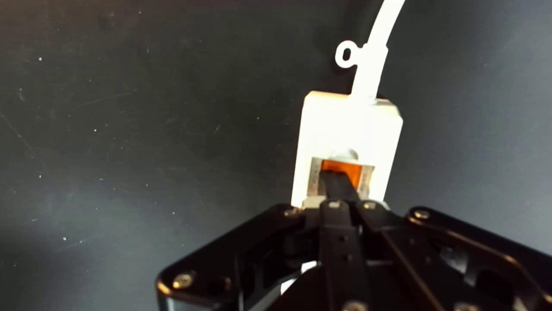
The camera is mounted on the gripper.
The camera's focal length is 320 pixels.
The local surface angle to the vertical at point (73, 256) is 90°.
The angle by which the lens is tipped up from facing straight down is 25°.
